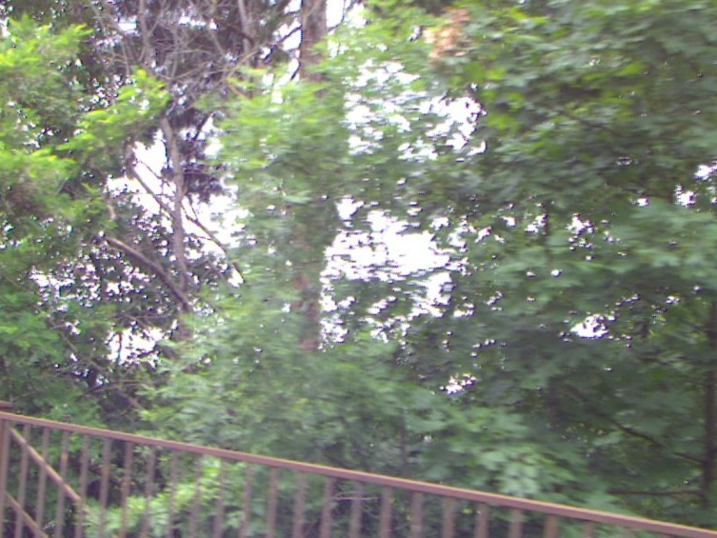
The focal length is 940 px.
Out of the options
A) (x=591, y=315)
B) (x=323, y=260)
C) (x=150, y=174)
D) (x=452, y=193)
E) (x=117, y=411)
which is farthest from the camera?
(x=117, y=411)

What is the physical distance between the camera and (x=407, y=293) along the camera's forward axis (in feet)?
18.4

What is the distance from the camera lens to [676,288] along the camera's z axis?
518 centimetres

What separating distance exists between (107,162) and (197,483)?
352cm

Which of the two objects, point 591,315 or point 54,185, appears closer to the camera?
point 591,315

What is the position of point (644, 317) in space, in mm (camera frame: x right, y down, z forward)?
(3291, 582, 11579)

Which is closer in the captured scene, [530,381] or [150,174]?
[530,381]

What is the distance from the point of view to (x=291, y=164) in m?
5.28

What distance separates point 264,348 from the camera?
5.26 meters

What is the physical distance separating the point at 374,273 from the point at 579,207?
1214 mm

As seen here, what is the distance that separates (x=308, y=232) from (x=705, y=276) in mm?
2135

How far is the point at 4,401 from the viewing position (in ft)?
25.4

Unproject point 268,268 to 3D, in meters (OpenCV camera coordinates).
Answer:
(-0.54, 0.00, 5.57)

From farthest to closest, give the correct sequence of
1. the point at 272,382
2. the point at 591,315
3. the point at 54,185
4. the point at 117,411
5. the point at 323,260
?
1. the point at 117,411
2. the point at 54,185
3. the point at 323,260
4. the point at 272,382
5. the point at 591,315

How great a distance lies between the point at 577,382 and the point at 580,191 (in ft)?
3.23

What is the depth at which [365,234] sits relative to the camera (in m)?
5.35

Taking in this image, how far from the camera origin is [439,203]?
6920mm

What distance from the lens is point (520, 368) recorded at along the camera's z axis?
5297 mm

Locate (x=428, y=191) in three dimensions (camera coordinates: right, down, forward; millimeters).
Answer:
(457, -493, 6717)

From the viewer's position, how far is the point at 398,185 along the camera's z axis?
6.43 meters

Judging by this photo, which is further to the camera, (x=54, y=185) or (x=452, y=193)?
(x=54, y=185)

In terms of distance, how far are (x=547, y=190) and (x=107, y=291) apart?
9558 millimetres

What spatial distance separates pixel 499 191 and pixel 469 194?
2.31 feet
